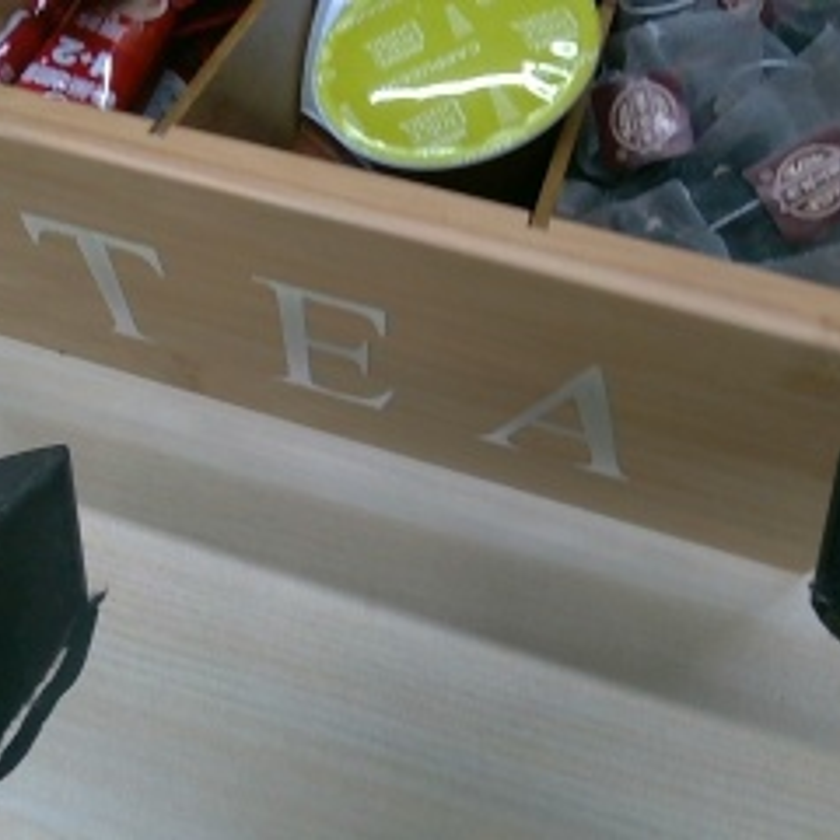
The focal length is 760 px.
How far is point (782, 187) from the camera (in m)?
0.165
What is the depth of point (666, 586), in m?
0.173
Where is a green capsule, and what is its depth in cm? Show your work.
Position in the image: (453, 71)
Opposite edges: (302, 87), (586, 87)
Span in pixels = 586 - 302 = 284 px
True span: about 5.4 cm
Depth = focal length * true span / span in pixels = 760 * 5.4 / 284 = 14.5 cm
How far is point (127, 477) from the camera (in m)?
0.185
